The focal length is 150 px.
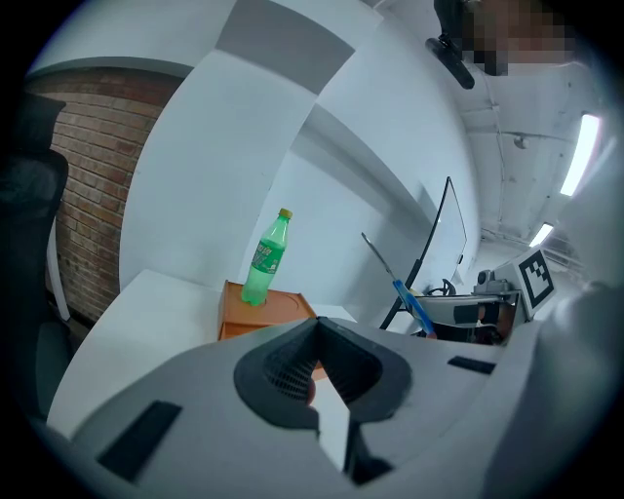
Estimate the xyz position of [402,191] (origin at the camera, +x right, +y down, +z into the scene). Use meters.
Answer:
(0.531, -0.334, 0.771)

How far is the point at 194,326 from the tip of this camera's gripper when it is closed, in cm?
33.0

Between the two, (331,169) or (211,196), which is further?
(331,169)

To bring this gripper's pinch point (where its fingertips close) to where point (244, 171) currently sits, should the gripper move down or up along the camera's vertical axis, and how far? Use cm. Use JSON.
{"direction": "up", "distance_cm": 26.9}

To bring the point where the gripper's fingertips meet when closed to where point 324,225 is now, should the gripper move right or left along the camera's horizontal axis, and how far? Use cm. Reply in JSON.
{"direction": "right", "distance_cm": 4.7}

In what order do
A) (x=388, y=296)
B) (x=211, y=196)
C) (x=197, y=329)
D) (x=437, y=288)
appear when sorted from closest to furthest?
(x=197, y=329) → (x=211, y=196) → (x=437, y=288) → (x=388, y=296)

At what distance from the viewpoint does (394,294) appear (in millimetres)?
1287

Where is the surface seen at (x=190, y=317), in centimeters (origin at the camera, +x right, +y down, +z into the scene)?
(-28.7, 16.5, 26.5)

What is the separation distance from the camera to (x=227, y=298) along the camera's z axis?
29.8 centimetres

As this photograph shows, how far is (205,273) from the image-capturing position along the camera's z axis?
1.286 ft

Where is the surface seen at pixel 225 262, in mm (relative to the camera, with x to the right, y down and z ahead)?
(-271, 48, 413)

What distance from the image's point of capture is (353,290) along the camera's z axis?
0.99m

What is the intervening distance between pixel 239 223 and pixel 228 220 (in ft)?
0.10

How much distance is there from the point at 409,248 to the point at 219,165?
1.40 m

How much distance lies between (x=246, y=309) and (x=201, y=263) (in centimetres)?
22.1

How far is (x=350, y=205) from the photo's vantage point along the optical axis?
772 millimetres

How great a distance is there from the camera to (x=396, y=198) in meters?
0.90

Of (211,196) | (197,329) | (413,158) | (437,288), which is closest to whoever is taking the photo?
(197,329)

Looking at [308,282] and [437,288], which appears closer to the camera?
[308,282]

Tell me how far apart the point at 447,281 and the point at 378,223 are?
67.2 cm

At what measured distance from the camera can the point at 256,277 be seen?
314 millimetres

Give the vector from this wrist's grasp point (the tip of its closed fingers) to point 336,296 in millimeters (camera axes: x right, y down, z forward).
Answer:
(147, 277, 829)

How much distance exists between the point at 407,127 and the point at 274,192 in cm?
82.0

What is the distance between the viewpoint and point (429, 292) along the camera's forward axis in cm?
94.8

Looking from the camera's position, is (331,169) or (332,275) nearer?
(331,169)

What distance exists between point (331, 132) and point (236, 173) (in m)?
0.46

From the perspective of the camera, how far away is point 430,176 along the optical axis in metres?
0.81
